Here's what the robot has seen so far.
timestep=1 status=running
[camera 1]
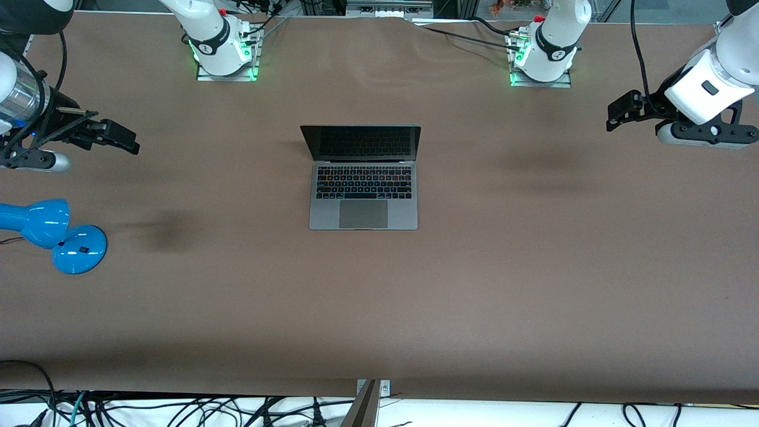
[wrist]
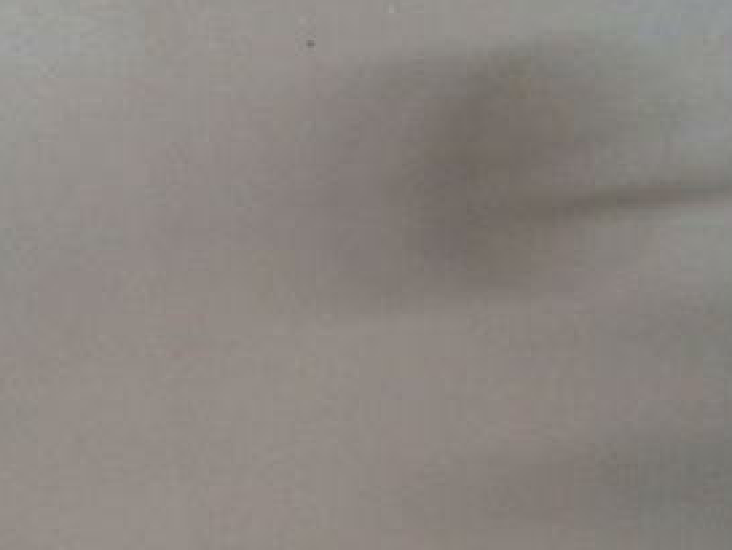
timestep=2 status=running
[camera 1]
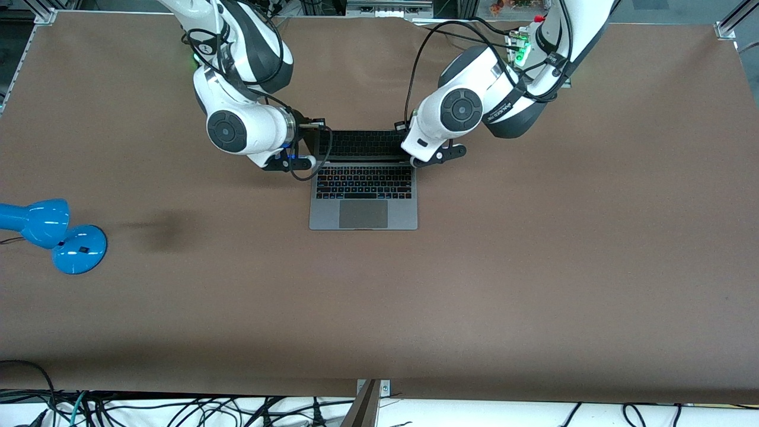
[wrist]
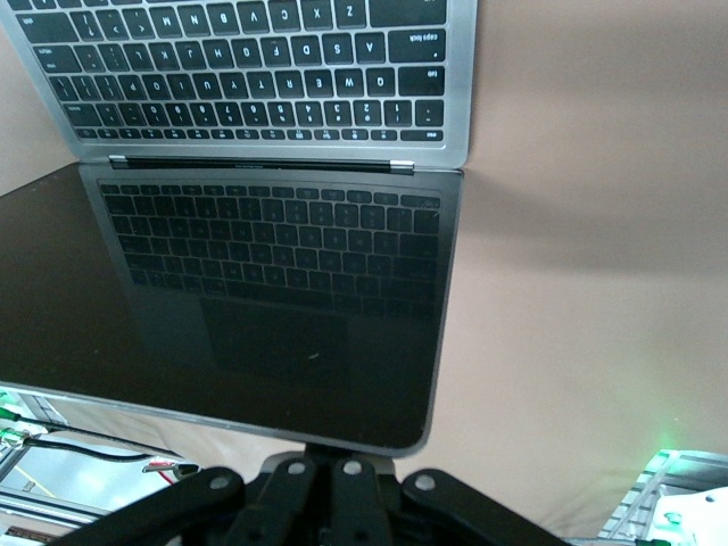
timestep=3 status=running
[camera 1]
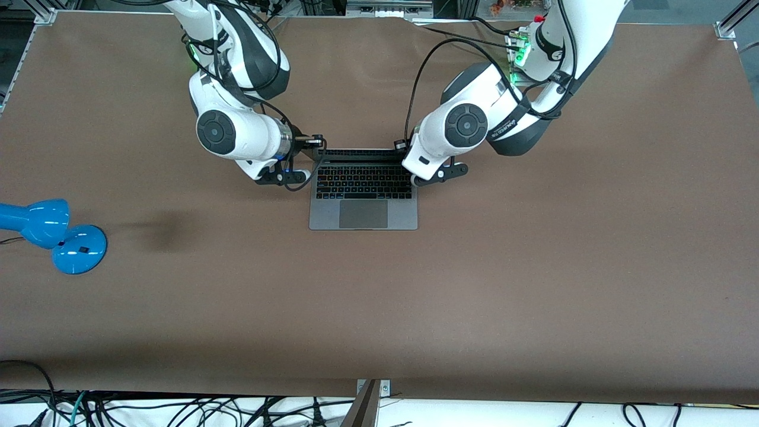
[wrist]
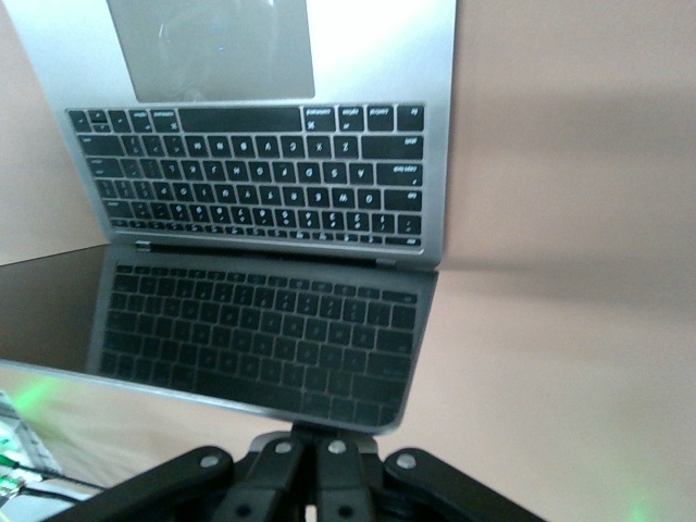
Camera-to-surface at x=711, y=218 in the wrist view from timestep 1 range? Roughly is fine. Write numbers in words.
fifty-six centimetres
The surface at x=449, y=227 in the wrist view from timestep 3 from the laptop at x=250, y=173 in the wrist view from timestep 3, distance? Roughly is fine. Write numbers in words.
fifteen centimetres
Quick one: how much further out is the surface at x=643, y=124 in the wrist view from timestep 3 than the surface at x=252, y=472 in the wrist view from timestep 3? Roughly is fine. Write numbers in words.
thirteen centimetres
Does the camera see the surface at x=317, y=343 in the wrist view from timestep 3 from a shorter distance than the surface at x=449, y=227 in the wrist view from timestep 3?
yes
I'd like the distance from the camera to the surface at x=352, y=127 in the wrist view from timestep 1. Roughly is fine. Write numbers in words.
fifty-three centimetres
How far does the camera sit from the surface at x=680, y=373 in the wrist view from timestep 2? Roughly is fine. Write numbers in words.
thirty-six centimetres
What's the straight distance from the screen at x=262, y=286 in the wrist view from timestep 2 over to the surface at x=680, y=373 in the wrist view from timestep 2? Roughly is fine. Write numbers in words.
thirty-five centimetres
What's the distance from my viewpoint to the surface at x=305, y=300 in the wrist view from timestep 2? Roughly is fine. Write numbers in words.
twenty centimetres
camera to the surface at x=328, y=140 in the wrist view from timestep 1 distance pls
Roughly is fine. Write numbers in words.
fifty-three centimetres
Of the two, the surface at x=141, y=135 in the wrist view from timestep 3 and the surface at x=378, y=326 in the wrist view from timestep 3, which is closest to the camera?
the surface at x=378, y=326 in the wrist view from timestep 3
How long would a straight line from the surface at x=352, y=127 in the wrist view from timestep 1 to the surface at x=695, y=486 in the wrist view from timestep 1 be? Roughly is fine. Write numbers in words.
twenty-seven centimetres
